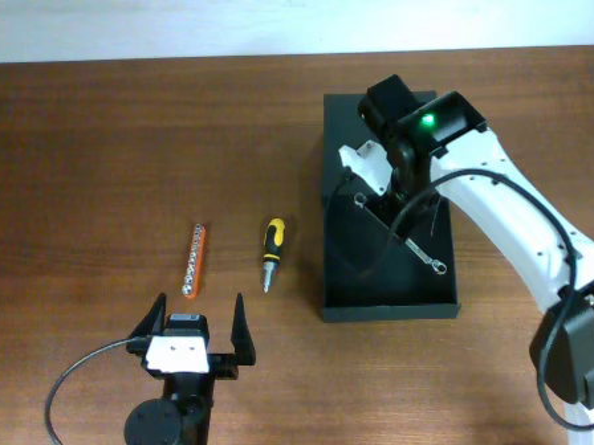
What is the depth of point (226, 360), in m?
0.70
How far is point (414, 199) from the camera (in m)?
0.69
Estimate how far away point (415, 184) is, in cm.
66.3
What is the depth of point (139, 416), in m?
0.60
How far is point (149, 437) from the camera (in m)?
0.59
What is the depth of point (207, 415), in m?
0.69
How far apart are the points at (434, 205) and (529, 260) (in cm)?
24.9
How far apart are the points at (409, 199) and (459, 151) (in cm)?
15.2
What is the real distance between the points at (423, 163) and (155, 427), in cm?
36.8
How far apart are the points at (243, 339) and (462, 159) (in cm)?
33.9
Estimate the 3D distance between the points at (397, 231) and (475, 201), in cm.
18.8
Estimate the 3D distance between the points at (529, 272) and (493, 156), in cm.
11.0
